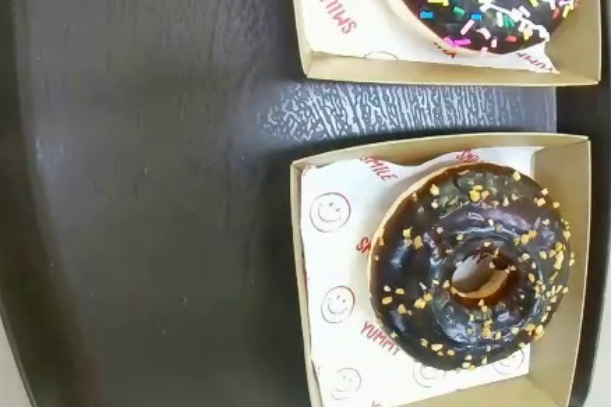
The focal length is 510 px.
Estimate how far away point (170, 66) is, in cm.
19.1
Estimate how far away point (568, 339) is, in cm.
24.0
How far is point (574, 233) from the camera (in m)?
0.223
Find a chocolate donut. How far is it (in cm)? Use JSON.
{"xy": [480, 209], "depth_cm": 19.6}
